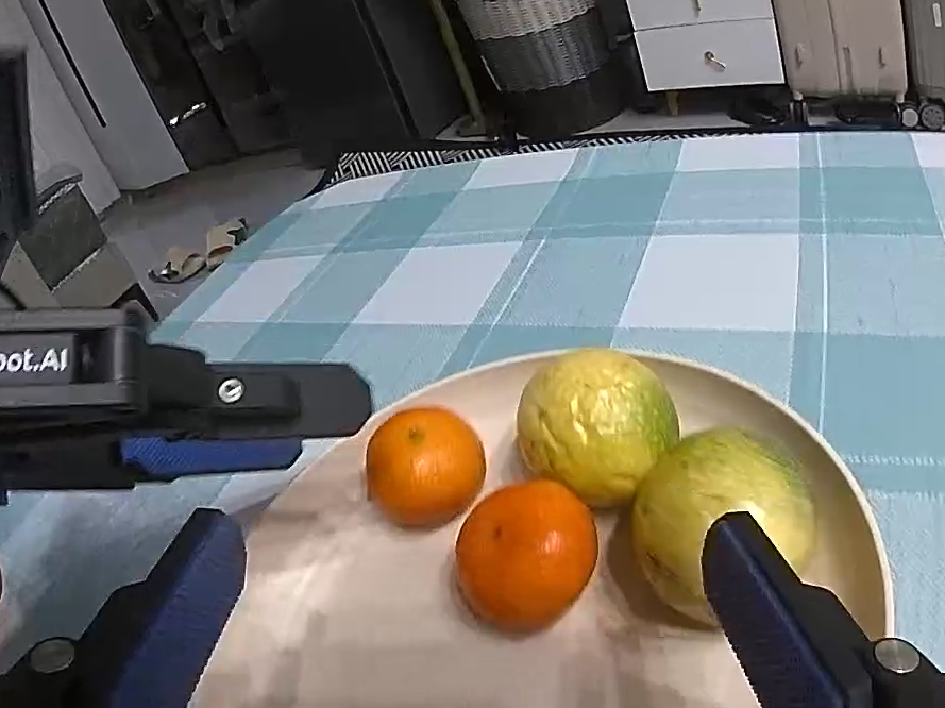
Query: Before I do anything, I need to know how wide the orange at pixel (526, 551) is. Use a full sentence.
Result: The true width of the orange at pixel (526, 551) is 1.6 in.
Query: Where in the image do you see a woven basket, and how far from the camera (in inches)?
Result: (538, 36), 63.3 in
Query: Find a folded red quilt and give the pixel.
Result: I can't see the folded red quilt here.
